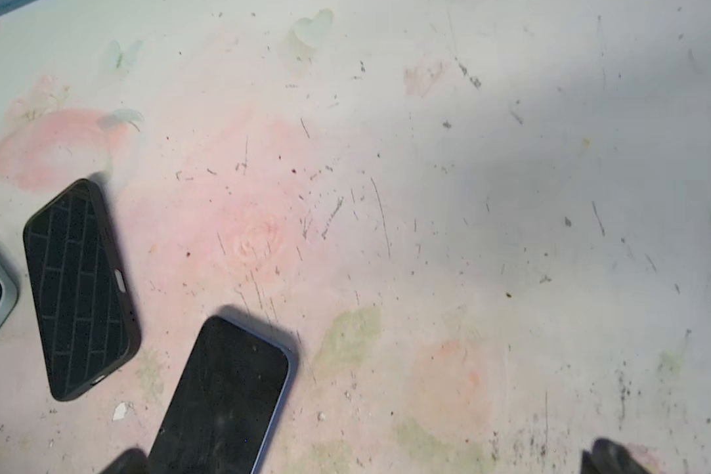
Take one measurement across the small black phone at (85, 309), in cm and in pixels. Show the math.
Real span ≈ 15.0 cm
Edge pixels: (63, 191), (99, 381)
Span in pixels = √((99 − 63)² + (381 − 191)²) = 193 px
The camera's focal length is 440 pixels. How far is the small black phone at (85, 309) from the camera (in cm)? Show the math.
Distance = focal length × real span ÷ span in pixels = 440 × 15.0 ÷ 193 = 34.2 cm
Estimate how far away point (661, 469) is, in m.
0.201
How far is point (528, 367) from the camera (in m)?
0.230
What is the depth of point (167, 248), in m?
0.328
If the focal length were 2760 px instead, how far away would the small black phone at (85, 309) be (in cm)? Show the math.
Distance = focal length × real span ÷ span in pixels = 2760 × 15.0 ÷ 193 = 214.5 cm
